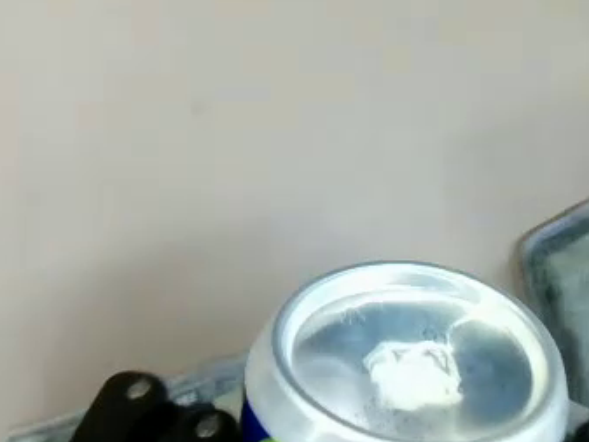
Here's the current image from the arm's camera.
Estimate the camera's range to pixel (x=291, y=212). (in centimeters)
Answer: 37.1
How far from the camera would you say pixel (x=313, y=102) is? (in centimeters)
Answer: 37.3
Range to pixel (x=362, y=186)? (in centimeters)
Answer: 37.8
